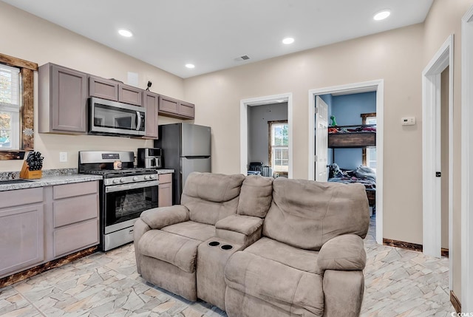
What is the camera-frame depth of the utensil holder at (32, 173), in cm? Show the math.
Edge pixels: (20, 171), (42, 171)
Real span across the view ≈ 24.4 cm
Apparent span = 42 - 20 = 22 px
Focal length ≈ 230 px
Distance from the camera = focal length * real span / apparent span = 230 * 24.4 / 22 = 255.1 cm
